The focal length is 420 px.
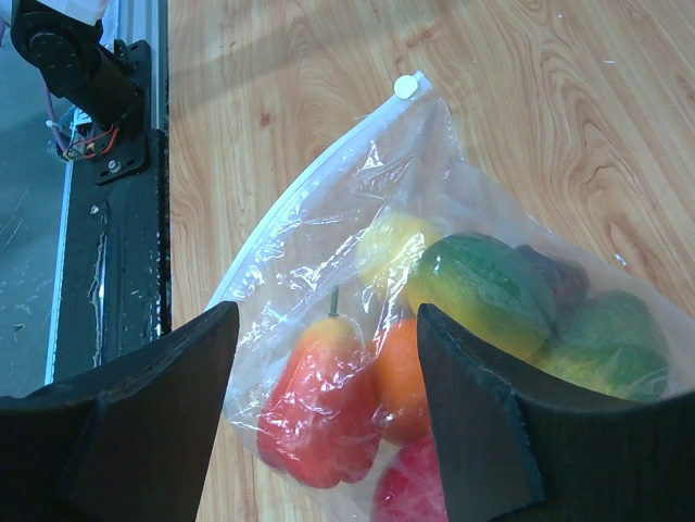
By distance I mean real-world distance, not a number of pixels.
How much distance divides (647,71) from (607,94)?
0.03 meters

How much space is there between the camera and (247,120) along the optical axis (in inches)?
17.09

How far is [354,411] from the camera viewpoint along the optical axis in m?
0.19

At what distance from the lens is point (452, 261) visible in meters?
0.20

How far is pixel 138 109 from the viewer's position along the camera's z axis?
18.78 inches

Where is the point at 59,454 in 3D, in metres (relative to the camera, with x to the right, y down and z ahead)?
(-0.039, 0.026, 0.056)

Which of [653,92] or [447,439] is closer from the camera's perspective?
[447,439]

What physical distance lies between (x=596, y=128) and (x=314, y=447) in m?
0.30

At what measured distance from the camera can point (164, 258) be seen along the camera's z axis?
410mm

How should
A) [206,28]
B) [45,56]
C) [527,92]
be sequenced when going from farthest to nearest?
[206,28], [45,56], [527,92]

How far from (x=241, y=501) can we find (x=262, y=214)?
0.23 meters

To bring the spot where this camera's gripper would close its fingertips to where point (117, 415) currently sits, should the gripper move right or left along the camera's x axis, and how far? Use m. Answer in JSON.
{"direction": "left", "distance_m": 0.032}

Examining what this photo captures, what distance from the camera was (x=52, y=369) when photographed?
0.40m

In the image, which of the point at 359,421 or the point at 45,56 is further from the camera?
the point at 45,56

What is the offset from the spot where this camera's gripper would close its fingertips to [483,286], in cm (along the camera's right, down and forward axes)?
(7.2, -0.6, 4.8)

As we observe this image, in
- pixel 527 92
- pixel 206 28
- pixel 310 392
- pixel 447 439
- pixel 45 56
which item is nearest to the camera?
pixel 447 439

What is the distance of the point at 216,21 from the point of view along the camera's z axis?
20.04 inches

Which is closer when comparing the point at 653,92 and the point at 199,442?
the point at 199,442

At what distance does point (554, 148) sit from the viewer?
321 mm

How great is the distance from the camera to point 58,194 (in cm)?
48.5

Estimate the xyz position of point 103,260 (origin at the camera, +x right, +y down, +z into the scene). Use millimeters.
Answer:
(-243, 2, 424)

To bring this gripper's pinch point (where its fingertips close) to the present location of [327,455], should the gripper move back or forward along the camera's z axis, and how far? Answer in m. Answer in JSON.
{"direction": "forward", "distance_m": 0.038}

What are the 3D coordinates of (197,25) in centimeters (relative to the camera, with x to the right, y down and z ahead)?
(-18.3, -28.8, 51.9)

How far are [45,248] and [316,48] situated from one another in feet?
1.20

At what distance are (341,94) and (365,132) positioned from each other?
5.58 inches

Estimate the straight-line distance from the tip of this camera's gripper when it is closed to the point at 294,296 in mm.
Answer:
158

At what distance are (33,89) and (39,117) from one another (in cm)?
6.3
